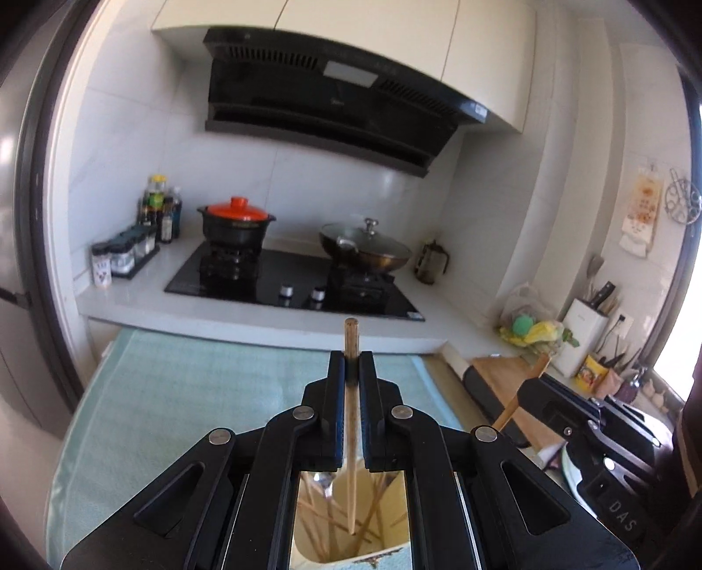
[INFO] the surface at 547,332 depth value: 66.4 centimeters
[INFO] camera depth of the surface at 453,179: 111.2 centimeters
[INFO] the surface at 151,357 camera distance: 44.4 centimeters
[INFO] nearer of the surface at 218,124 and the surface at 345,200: the surface at 218,124
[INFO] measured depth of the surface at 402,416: 7.7 centimeters
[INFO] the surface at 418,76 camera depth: 57.9 centimeters
